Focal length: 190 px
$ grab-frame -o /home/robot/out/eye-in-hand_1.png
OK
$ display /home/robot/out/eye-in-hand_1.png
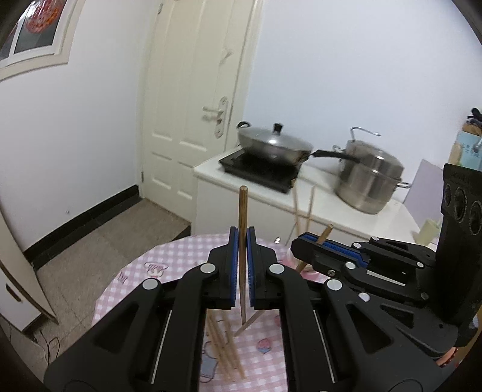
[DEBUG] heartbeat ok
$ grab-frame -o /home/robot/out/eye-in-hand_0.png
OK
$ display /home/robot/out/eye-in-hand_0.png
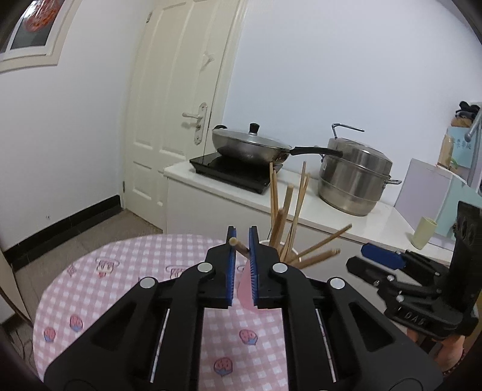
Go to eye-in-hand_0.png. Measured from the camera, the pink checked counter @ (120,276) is 25.7 cm away.
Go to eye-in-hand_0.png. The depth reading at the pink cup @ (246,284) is 26.8 cm.
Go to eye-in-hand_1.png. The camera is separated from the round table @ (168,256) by 39.3 cm.
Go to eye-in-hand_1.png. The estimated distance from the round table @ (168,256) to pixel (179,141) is 104.6 cm.
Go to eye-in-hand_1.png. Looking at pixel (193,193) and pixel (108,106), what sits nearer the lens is pixel (193,193).
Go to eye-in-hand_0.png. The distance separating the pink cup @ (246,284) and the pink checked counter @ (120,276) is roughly 22.9 cm.
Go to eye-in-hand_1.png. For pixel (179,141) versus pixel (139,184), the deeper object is pixel (139,184).
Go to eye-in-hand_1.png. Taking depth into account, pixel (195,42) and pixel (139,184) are 136.1 cm apart.
